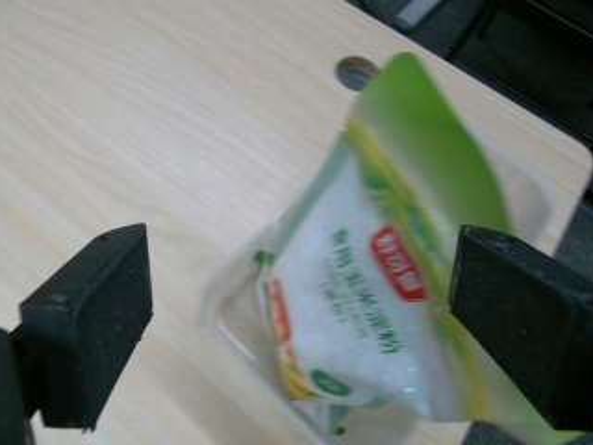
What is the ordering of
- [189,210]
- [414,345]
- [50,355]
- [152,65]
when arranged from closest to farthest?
[50,355] → [414,345] → [189,210] → [152,65]

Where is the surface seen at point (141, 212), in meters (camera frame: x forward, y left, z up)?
(0.334, 0.132, 0.009)

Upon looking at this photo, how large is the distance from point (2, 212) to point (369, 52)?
1.281 feet

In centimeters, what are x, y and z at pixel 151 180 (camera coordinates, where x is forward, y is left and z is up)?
(34.6, 12.8, 3.7)

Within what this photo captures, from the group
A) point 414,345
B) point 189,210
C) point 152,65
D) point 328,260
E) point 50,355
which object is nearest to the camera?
point 50,355

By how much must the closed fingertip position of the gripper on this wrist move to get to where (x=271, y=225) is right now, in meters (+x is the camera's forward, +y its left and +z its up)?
(0.235, 0.022, 0.004)

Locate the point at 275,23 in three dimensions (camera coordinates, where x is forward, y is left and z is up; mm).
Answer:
(441, 24, 219)

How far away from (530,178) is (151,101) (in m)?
0.328

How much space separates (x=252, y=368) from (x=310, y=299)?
0.099 m

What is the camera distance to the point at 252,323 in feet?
1.028

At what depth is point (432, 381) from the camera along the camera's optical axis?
199mm

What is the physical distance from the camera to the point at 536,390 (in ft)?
0.242

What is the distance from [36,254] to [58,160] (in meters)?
0.088

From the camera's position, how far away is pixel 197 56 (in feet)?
1.335

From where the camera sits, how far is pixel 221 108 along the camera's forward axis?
38.7 centimetres

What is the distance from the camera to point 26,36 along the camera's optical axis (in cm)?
38.6

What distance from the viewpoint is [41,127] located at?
350 mm

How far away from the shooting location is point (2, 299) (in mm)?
289

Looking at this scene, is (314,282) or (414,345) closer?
(414,345)

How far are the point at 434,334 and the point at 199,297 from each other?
0.606 ft

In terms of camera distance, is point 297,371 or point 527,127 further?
point 527,127

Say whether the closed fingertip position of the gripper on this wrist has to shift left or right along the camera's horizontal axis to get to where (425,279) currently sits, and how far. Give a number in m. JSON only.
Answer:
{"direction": "right", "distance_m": 0.061}

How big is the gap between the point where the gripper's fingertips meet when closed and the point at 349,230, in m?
0.112

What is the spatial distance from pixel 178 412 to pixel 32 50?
1.213 ft

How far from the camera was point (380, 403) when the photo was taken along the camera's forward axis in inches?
9.08

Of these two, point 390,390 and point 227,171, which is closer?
point 390,390

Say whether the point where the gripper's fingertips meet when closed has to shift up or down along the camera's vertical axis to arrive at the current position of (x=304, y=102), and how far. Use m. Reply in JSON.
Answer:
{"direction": "up", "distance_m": 0.126}
